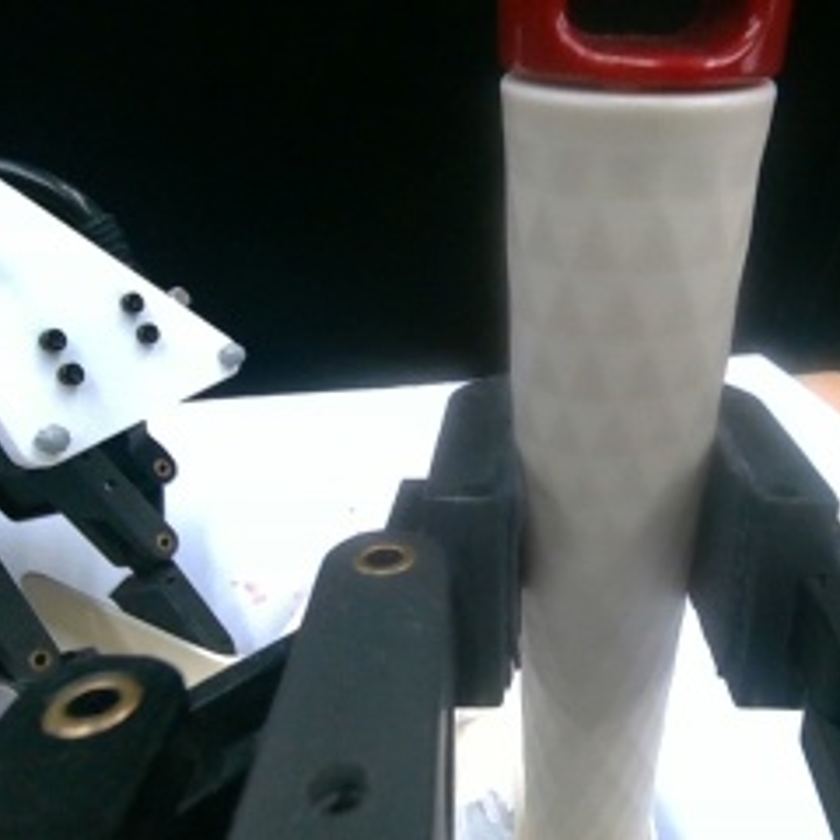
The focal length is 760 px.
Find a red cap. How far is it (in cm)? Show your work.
Location: (722, 54)
Edge pixels: (502, 45), (782, 45)
Span in the image = 782 - 502 = 280 px
Real span: about 2.4 cm
Depth = focal length * real span / span in the image = 760 * 2.4 / 280 = 6.5 cm
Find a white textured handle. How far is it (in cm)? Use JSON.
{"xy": [635, 166], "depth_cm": 6.5}
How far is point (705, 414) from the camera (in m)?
0.083
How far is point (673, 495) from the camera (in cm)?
8.6
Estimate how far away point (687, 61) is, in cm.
6.2
